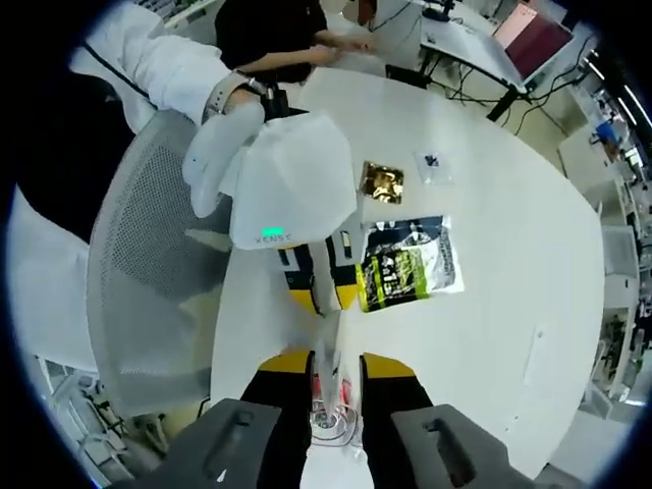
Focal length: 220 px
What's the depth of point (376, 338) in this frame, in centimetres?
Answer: 27 cm
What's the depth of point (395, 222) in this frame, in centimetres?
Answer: 29 cm
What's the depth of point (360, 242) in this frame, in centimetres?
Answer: 17 cm
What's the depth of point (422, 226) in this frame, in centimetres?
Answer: 30 cm
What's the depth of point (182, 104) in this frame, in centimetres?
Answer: 13 cm
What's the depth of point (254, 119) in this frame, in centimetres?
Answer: 8 cm
